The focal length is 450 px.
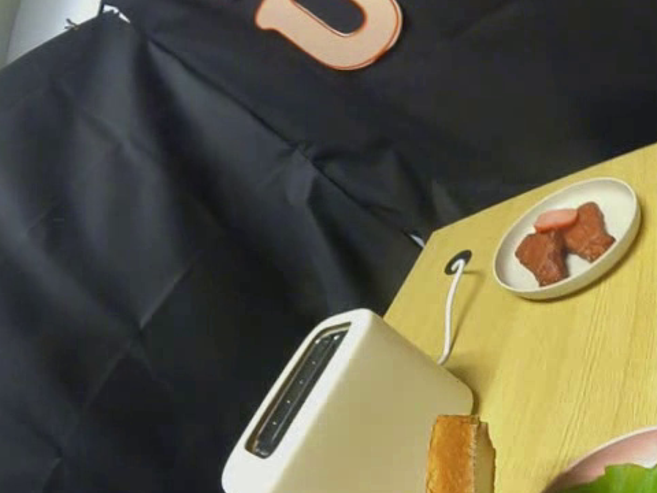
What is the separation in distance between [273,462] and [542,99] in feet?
2.442

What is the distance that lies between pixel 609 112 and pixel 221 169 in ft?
2.821

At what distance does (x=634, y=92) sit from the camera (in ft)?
1.819

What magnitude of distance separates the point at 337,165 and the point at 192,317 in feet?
1.802

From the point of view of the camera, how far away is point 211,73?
108.8 cm

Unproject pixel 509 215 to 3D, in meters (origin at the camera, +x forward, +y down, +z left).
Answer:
(0.696, -0.065, -0.292)

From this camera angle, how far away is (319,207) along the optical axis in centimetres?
113.4

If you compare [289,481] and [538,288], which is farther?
[538,288]

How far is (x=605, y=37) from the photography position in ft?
1.708

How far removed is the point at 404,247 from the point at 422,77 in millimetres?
522

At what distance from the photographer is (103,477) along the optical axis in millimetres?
757

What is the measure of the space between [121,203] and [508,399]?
3.087 feet

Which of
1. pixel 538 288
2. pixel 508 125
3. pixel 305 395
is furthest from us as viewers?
pixel 508 125

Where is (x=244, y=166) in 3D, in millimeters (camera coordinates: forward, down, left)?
(1105, -231, 217)

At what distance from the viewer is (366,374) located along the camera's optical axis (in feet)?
1.112

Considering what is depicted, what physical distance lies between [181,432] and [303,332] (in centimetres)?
38.7

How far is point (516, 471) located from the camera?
0.969 ft

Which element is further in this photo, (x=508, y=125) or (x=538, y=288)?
(x=508, y=125)

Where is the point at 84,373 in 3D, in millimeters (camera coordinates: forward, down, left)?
(831, 268, 544)

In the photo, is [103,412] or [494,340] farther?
[103,412]

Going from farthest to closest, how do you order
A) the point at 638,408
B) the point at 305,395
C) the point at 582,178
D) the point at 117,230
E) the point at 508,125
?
the point at 117,230, the point at 508,125, the point at 582,178, the point at 305,395, the point at 638,408

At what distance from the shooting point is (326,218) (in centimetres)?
113.6

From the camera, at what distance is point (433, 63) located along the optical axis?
780 millimetres
